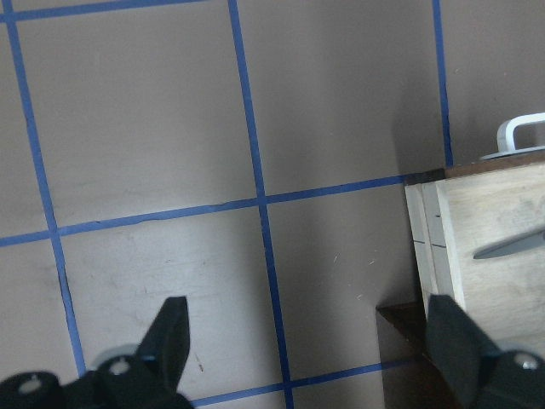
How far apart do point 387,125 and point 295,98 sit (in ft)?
0.380

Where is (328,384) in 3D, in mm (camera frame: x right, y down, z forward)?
(61, 229, 502)

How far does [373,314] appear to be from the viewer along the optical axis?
500mm

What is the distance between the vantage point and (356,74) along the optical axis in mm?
468

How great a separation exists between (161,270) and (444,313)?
1.280ft

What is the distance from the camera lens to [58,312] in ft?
1.488

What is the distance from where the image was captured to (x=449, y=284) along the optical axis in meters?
0.336

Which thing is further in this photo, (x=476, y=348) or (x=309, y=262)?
(x=309, y=262)

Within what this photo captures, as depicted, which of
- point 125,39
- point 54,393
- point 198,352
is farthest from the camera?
point 198,352

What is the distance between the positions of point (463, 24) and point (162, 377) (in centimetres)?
52.0

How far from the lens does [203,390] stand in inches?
19.03

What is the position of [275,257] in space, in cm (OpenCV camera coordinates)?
(-0.5, 6.5, 47.8)

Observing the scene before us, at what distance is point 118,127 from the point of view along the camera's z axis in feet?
1.449

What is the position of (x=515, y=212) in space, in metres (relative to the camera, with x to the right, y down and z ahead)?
(0.230, 0.009, 0.387)

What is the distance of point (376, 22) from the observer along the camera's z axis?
0.464 metres

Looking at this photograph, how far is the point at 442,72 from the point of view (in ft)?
1.573

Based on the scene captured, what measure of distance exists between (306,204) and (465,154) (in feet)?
0.685

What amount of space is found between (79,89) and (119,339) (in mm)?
287

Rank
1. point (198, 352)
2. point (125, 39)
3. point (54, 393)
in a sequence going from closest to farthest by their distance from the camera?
point (54, 393), point (125, 39), point (198, 352)

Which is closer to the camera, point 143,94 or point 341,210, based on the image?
point 143,94

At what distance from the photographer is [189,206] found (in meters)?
0.460

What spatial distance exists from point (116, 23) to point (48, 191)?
198 mm

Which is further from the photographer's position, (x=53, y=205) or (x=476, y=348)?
(x=53, y=205)
